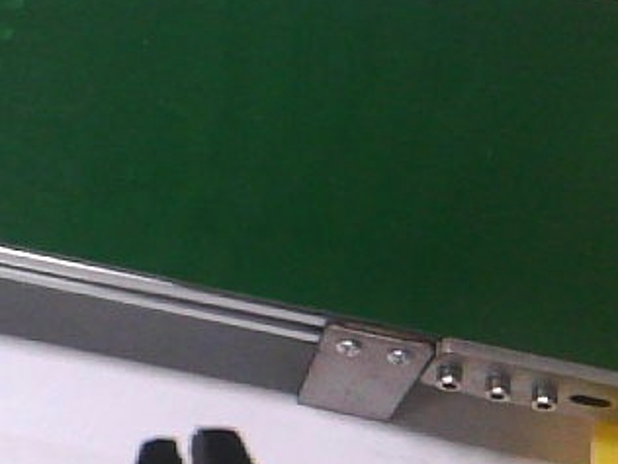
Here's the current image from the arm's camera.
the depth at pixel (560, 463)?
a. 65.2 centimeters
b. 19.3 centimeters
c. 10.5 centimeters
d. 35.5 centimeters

d. 35.5 centimeters

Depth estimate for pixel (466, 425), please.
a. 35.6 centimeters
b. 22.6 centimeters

a. 35.6 centimeters

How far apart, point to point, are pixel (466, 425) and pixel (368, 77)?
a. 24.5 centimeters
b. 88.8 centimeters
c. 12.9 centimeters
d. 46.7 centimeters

c. 12.9 centimeters

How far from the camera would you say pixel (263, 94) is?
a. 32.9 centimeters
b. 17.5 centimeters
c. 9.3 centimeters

a. 32.9 centimeters

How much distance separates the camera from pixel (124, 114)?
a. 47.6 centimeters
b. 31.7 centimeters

b. 31.7 centimeters

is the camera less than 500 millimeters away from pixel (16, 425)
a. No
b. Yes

b. Yes

